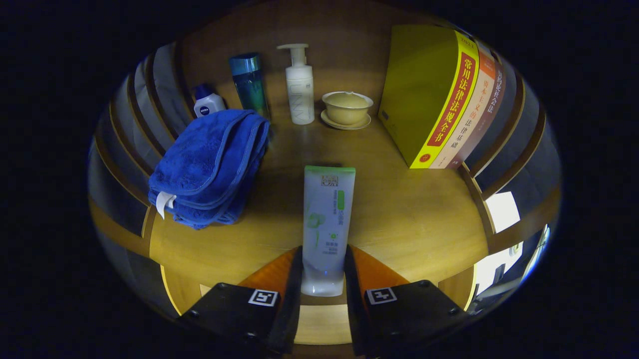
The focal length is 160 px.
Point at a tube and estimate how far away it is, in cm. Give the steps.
Location: (327, 224)
Endpoints: (303, 230), (348, 232)
Apparent size = sqrt((348 - 303)^2 + (232 - 230)^2) = 45 px
Actual size: about 3.4 cm
Distance = focal length * actual size / apparent size = 160 * 3.4 / 45 = 12.1 cm
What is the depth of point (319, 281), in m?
0.11
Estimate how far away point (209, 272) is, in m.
0.12
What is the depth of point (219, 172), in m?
0.14
